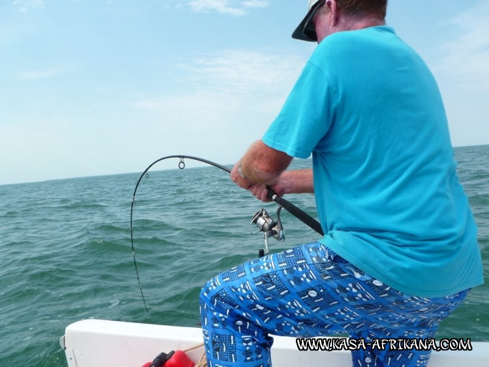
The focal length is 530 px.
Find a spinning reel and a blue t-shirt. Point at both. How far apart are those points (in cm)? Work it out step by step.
Spinning reel: pixel (268, 227), depth: about 183.0 cm
Blue t-shirt: pixel (381, 164), depth: about 121.1 cm
Difference in the image plane: about 30.4 cm
Depth difference = 183.0 - 121.1 = 61.9 cm
Straight-line distance = sqrt(difference in the image plane^2 + depth difference^2) = sqrt(30.4^2 + 61.9^2) = 69.0 cm
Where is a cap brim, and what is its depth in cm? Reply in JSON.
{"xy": [301, 27], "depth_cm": 148.6}
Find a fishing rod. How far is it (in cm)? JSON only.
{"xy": [257, 217], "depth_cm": 188.0}
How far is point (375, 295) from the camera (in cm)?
125.1
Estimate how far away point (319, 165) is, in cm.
133.8
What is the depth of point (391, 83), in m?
1.193
